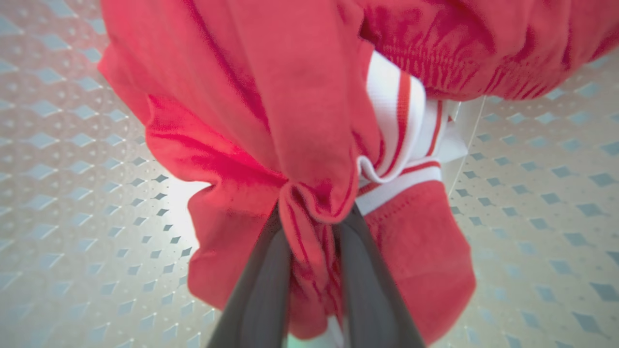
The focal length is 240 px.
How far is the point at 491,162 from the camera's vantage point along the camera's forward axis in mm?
157

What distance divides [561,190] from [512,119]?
0.06m

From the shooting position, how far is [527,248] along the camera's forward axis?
0.392ft

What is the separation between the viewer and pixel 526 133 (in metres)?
0.14

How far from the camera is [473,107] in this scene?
6.77 inches

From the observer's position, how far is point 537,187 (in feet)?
0.41

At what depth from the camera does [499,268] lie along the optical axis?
0.13 metres

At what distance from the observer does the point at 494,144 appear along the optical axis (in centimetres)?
15.8

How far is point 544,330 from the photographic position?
98 mm

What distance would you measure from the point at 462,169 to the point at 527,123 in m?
0.05

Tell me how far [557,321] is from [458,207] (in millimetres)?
86

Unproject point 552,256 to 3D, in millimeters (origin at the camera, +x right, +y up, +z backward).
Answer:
(118, -44, -108)

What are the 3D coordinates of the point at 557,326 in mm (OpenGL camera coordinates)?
(109, -70, -94)

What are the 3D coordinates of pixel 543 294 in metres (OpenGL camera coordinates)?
(0.112, -0.061, -0.106)

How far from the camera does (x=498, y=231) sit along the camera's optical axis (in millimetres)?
138
